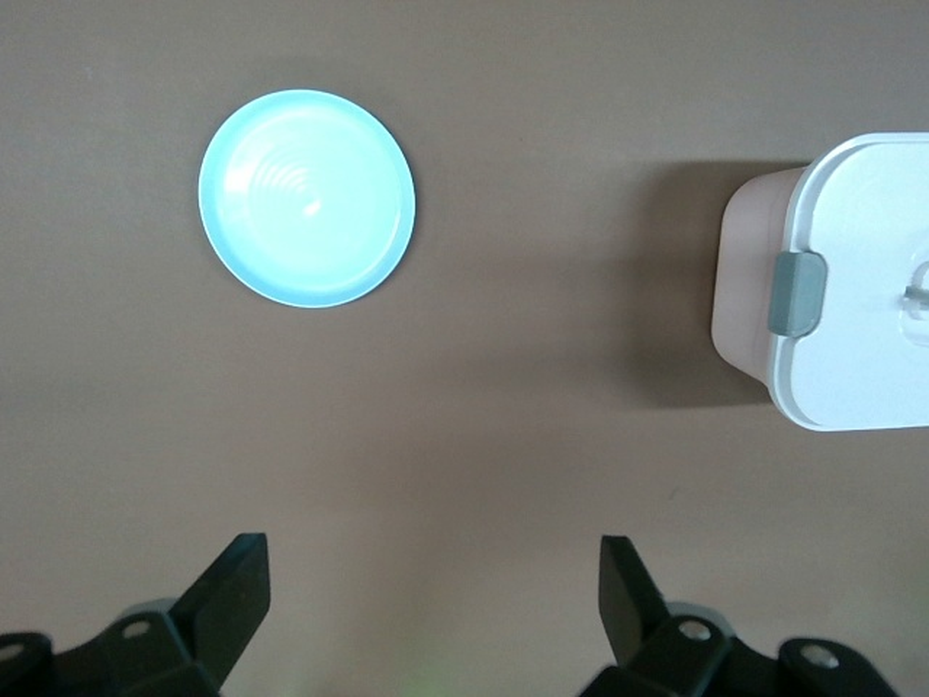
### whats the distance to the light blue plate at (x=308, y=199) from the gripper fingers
41.8 centimeters

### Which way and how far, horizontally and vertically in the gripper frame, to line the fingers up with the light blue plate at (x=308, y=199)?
left: 13.5 centimeters; up: 17.1 centimeters

